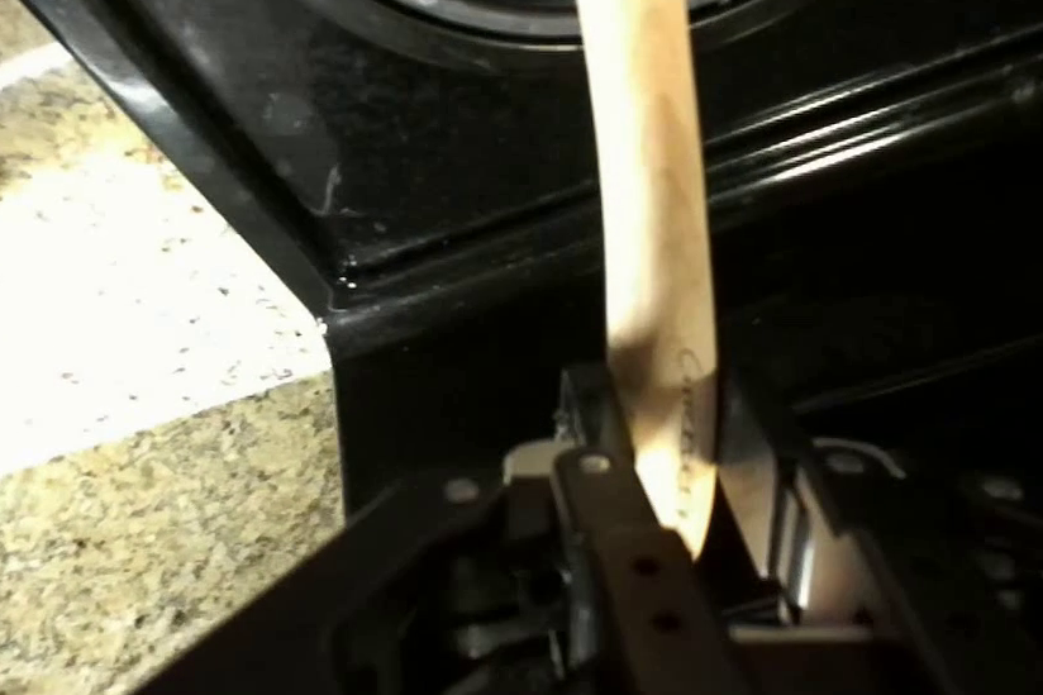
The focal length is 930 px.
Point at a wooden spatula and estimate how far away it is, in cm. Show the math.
Position in the image: (652, 184)
Edges: (603, 221), (707, 212)
Apparent size = √((707 − 603)² + (221 − 212)²) = 104 px
Real size ≈ 1.8 cm
Depth = focal length × real size ÷ apparent size = 930 × 1.8 ÷ 104 = 16.1 cm
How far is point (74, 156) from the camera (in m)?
0.353
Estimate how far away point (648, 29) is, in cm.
15.1
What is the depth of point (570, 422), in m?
0.154
